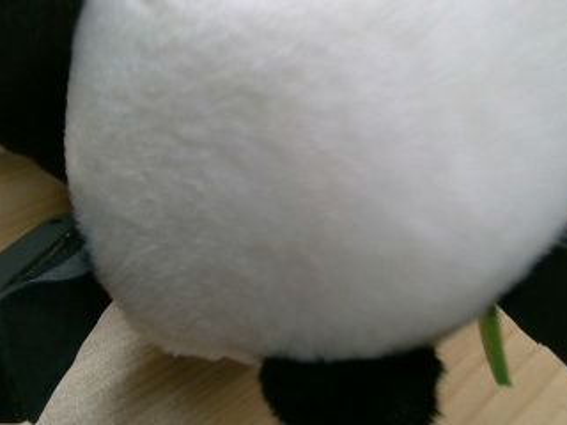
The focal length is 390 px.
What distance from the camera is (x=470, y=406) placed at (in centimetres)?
13.9

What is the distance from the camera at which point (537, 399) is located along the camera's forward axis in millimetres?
146

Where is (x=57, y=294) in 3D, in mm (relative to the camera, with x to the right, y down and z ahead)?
(-41, 15, 67)

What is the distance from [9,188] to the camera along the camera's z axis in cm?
14.8

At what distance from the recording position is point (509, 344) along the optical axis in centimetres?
15.6

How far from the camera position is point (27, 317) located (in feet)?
0.199

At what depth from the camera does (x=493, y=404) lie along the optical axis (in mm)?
141

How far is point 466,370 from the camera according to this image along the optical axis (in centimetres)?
14.6

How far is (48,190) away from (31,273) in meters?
0.104

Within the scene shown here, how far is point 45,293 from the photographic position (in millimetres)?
64

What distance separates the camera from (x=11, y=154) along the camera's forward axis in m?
0.155

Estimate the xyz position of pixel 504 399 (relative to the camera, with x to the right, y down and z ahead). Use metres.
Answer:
(0.080, 0.068, 0.143)

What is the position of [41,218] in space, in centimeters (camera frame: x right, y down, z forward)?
(-9.4, 0.2, 14.3)
